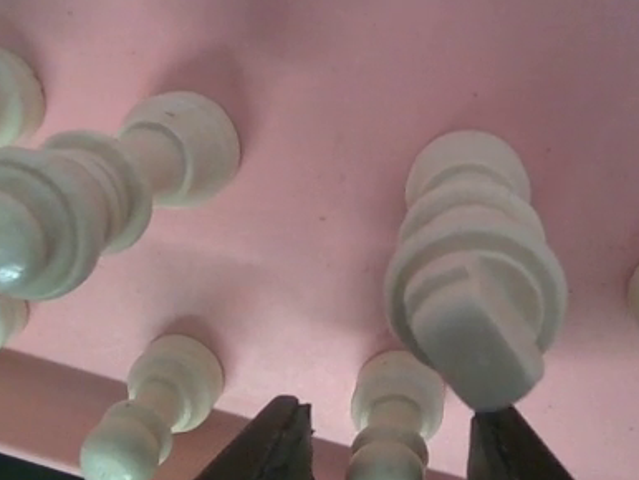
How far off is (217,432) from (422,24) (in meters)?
0.080

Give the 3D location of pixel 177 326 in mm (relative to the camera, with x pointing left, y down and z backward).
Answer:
(25, 15, -120)

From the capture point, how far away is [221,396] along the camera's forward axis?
122 mm

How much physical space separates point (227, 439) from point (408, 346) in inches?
2.90

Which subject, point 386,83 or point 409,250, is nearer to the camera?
point 409,250

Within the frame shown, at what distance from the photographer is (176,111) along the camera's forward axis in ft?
0.315

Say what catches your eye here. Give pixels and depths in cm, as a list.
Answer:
- small cream pawn (393, 447): 9.2 cm

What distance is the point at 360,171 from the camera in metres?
0.102

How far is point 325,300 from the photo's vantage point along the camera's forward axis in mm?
112

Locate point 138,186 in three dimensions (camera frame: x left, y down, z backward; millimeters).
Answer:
(21, -6, -77)

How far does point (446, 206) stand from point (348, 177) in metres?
0.037

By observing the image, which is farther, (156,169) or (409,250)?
(156,169)

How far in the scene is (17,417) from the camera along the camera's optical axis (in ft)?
0.403

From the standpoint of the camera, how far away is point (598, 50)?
0.089m

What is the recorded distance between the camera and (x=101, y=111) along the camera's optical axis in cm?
10.9

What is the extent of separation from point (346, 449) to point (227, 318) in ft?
0.107

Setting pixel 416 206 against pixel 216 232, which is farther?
pixel 216 232

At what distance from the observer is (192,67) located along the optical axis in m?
0.103
